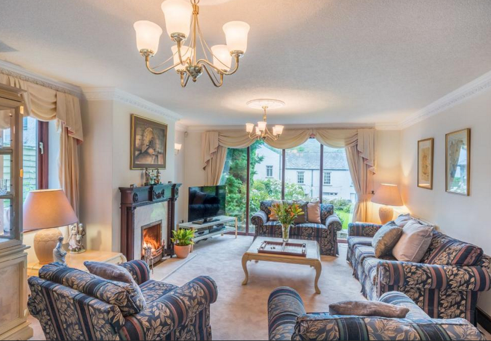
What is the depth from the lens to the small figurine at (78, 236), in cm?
332.0
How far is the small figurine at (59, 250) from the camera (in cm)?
257.4
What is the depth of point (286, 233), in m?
4.12
